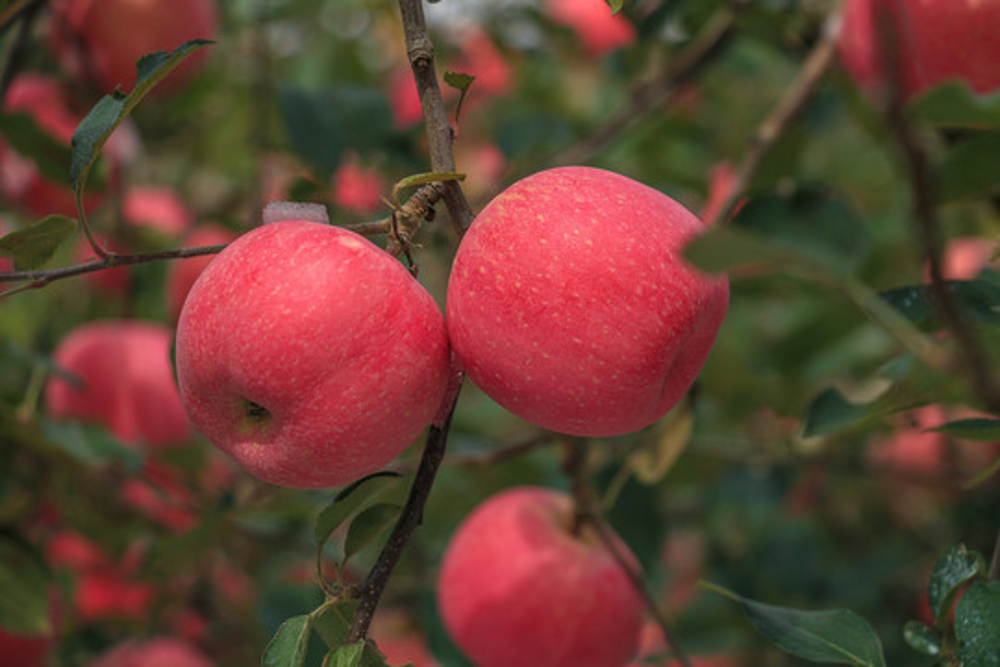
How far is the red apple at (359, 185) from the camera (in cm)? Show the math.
Opposite edges: (354, 158), (354, 212)
Actual size ≈ 2.8 cm
Size in the image = 212 − 158 = 54 px
Focal length ≈ 2880 px
Distance from the camera = focal length × actual size ÷ size in the image = 2880 × 2.8 ÷ 54 = 149.3 cm
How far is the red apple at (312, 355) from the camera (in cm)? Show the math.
Opposite edges: (175, 360), (451, 360)
Actual size ≈ 7.3 cm
Size in the image = 451 − 175 = 276 px
Distance from the camera = focal length × actual size ÷ size in the image = 2880 × 7.3 ÷ 276 = 76.2 cm
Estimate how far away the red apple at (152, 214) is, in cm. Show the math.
Opposite edges: (123, 198), (191, 220)
Actual size ≈ 3.8 cm
Size in the image = √((191 − 123)² + (220 − 198)²) = 71 px
Distance from the camera = focal length × actual size ÷ size in the image = 2880 × 3.8 ÷ 71 = 154.1 cm
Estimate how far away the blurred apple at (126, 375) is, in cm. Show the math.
Opposite edges: (45, 392), (177, 392)
Actual size ≈ 5.7 cm
Size in the image = 177 − 45 = 132 px
Distance from the camera = focal length × actual size ÷ size in the image = 2880 × 5.7 ÷ 132 = 124.4 cm
